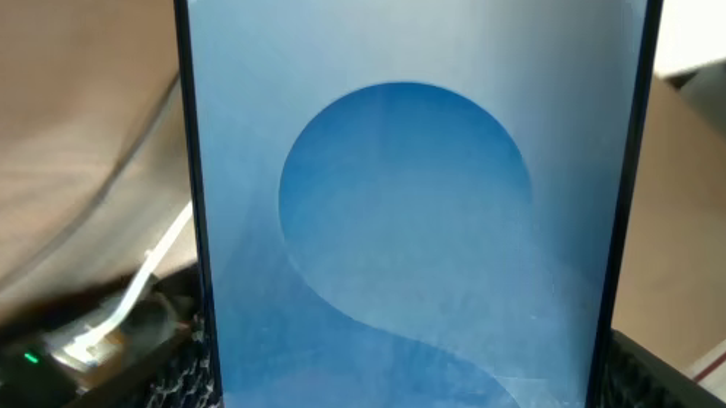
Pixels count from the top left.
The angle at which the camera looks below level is 2 deg.
